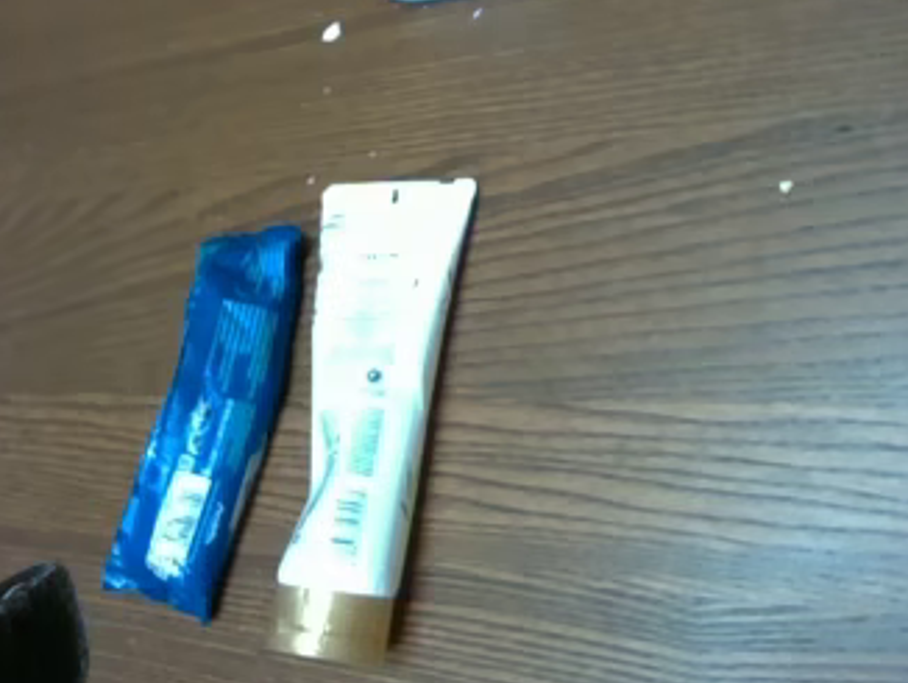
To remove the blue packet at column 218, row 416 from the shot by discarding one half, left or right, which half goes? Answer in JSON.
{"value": "left"}
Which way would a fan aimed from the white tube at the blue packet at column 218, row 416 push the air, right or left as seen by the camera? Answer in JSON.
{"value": "left"}
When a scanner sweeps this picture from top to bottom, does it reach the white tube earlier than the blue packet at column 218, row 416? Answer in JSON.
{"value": "yes"}
